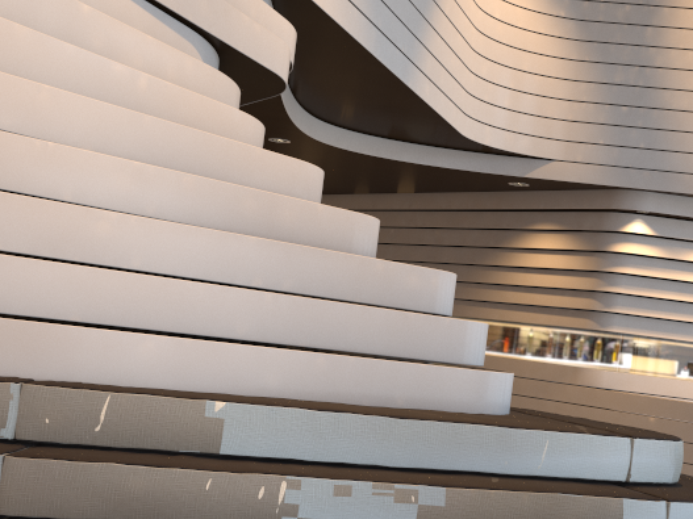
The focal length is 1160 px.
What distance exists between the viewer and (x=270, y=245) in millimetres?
3940

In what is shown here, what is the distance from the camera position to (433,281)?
4.46m

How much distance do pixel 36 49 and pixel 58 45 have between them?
4.0 inches

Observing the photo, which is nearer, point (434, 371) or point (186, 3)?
point (434, 371)

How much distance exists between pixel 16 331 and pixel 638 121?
8.06 m

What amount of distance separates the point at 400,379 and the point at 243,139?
123 centimetres

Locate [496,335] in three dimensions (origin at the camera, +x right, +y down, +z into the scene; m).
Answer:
(1.57, 0.81, 12.30)

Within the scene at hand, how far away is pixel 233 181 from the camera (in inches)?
166

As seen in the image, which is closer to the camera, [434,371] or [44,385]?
[44,385]

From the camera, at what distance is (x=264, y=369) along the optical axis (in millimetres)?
3704

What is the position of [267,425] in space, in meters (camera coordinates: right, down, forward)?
(-0.24, 0.50, 3.46)

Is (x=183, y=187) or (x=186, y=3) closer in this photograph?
(x=183, y=187)

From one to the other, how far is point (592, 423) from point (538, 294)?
693cm

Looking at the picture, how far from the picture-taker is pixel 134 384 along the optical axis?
11.2ft

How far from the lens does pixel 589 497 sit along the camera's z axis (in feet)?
12.4

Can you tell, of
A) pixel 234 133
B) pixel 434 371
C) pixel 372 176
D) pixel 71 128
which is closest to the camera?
pixel 71 128

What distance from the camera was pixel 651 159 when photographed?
33.9 feet

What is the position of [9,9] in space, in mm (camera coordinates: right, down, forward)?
(-1054, -782, 3609)

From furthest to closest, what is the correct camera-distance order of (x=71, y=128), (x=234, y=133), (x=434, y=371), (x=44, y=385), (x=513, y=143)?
(x=513, y=143), (x=234, y=133), (x=434, y=371), (x=71, y=128), (x=44, y=385)

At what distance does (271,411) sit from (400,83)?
490 cm

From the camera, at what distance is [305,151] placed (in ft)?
34.3

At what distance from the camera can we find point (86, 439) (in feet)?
10.6

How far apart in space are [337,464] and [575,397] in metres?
7.88
